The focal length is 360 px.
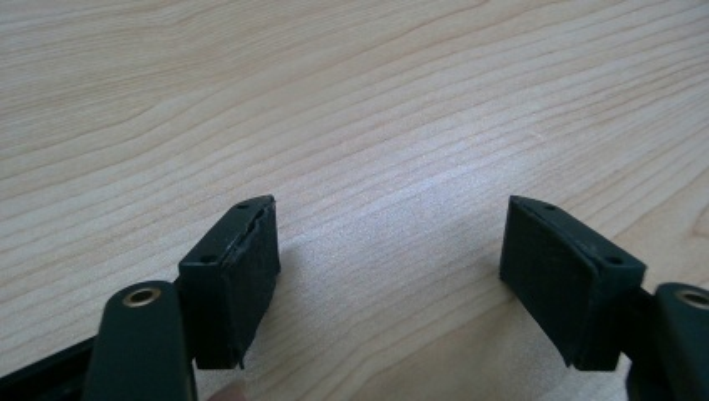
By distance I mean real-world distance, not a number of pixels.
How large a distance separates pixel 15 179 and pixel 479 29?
18.8 cm

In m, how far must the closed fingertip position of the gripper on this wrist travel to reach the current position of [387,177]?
0.02

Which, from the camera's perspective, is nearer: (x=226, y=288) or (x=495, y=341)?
(x=226, y=288)

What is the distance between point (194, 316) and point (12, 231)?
9.1 cm

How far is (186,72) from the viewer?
0.15m

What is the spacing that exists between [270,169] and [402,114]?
0.173 ft

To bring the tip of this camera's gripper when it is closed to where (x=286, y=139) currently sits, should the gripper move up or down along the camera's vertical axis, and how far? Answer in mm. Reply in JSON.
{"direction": "up", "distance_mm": 29}

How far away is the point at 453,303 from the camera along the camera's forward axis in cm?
10.1

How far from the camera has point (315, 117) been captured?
0.14 meters

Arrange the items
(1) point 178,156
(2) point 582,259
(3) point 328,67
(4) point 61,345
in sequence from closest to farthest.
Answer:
(2) point 582,259, (4) point 61,345, (1) point 178,156, (3) point 328,67

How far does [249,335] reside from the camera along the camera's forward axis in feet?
0.24

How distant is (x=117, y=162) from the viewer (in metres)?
0.13

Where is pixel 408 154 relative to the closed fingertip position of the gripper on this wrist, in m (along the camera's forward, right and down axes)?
(0.013, 0.009, -0.024)

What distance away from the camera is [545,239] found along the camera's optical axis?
0.237 feet

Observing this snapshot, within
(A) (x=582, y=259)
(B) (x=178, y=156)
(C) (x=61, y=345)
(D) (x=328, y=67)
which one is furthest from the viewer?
(D) (x=328, y=67)

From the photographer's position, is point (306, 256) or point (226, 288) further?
point (306, 256)

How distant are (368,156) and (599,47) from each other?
0.381 feet

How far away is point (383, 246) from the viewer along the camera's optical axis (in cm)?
11.0

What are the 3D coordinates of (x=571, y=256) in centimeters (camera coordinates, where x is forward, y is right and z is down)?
(6.5, 3.9, 1.0)

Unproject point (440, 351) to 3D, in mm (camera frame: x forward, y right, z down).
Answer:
(95, 23, 40)

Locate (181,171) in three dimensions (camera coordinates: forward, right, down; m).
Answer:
(0.124, -0.059, -0.010)

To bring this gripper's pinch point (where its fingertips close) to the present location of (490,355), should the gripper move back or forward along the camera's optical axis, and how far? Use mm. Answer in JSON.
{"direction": "back", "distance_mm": 19}

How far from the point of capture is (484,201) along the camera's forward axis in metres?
0.12

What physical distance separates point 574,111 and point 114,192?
0.17m

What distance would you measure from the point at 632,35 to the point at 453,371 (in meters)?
0.17

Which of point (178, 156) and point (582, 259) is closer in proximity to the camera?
point (582, 259)

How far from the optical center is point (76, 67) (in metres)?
0.15
